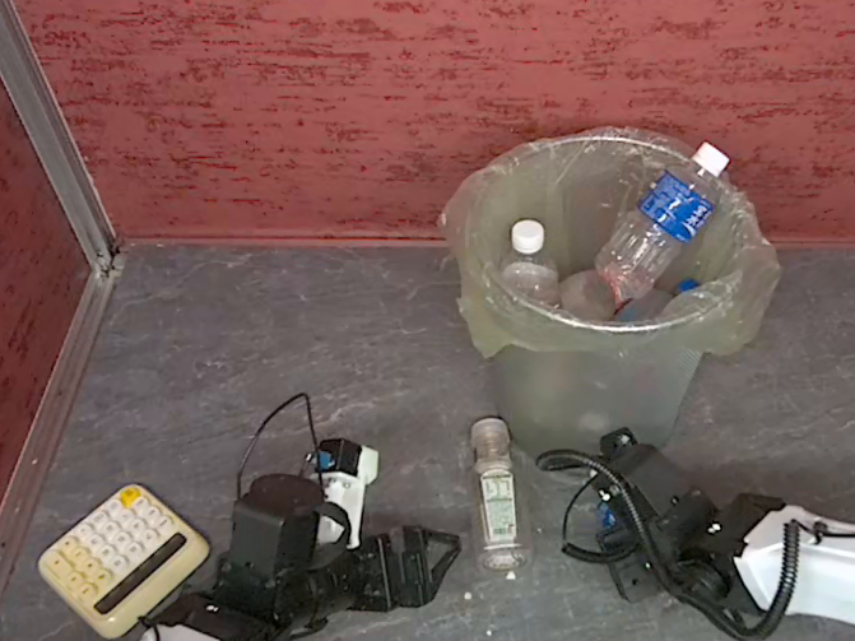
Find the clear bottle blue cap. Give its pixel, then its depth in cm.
(639, 314), 94.4 cm
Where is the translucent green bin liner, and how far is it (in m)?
(565, 245), 1.030 m
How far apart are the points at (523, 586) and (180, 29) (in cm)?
70.8
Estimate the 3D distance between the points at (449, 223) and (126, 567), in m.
0.477
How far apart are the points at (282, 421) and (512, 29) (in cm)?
51.3
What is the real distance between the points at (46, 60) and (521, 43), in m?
0.548
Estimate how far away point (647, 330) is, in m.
0.782
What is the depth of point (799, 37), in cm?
102.1
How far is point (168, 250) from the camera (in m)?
1.245
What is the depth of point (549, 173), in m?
0.950
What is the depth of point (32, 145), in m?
1.112
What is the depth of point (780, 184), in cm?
119.1
